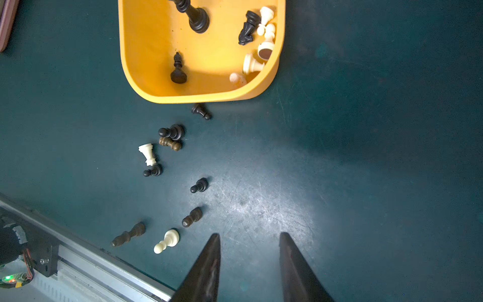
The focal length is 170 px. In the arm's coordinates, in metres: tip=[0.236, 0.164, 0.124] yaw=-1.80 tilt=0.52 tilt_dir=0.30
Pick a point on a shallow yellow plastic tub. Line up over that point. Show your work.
Shallow yellow plastic tub: pixel (156, 33)
Going straight down, the gripper lands at: (271, 191)
Gap right in the picture ≈ -0.135 m
Gap up in the picture ≈ 0.180 m
Picture right, in the arm's axes = (cos(yaw), sin(yaw)) = (cos(-1.80), sin(-1.80)) = (-0.227, -0.974)
Picture up, in the arm's axes = (-sin(yaw), cos(yaw)) = (0.974, -0.227)
Move = gap right × picture right + gap up × picture up = -0.135 × (-0.227, -0.974) + 0.180 × (0.974, -0.227) = (0.206, 0.091) m
Target = tip + move = (0.236, 0.164) + (0.206, 0.091) = (0.442, 0.255) m
Distance to move = √(0.206² + 0.091²) = 0.225 m
Lined up already (within 0.02 m)? 0.225 ≥ 0.02, so no
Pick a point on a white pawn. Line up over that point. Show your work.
White pawn: pixel (171, 236)
Going straight down, the gripper lands at: (271, 191)
Gap right in the picture ≈ -0.141 m
Gap up in the picture ≈ -0.070 m
Picture right, in the arm's axes = (cos(yaw), sin(yaw)) = (cos(-1.80), sin(-1.80)) = (-0.227, -0.974)
Picture up, in the arm's axes = (-sin(yaw), cos(yaw)) = (0.974, -0.227)
Move = gap right × picture right + gap up × picture up = -0.141 × (-0.227, -0.974) + (-0.070) × (0.974, -0.227) = (-0.036, 0.153) m
Target = tip + move = (0.236, 0.164) + (-0.036, 0.153) = (0.200, 0.317) m
Distance to move = √((-0.036)² + 0.153²) = 0.157 m
Lined up already (within 0.02 m)? 0.157 ≥ 0.02, so no
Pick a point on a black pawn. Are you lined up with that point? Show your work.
Black pawn: pixel (200, 187)
Going straight down, the gripper lands at: (271, 191)
Gap right in the picture ≈ -0.094 m
Gap up in the picture ≈ 0.001 m
Picture right, in the arm's axes = (cos(yaw), sin(yaw)) = (cos(-1.80), sin(-1.80)) = (-0.227, -0.974)
Picture up, in the arm's axes = (-sin(yaw), cos(yaw)) = (0.974, -0.227)
Move = gap right × picture right + gap up × picture up = -0.094 × (-0.227, -0.974) + 0.001 × (0.974, -0.227) = (0.022, 0.091) m
Target = tip + move = (0.236, 0.164) + (0.022, 0.091) = (0.258, 0.255) m
Distance to move = √(0.022² + 0.091²) = 0.094 m
Lined up (within 0.02 m)? 0.094 ≥ 0.02, so no
